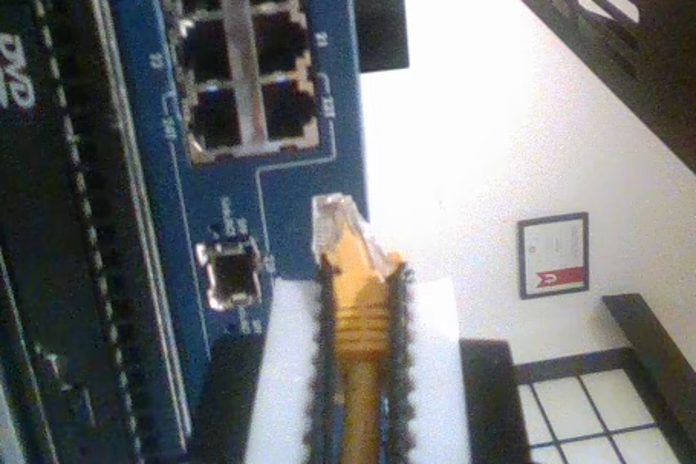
Jaw opening for the small separate socket @ [233, 264]?
0.012 metres
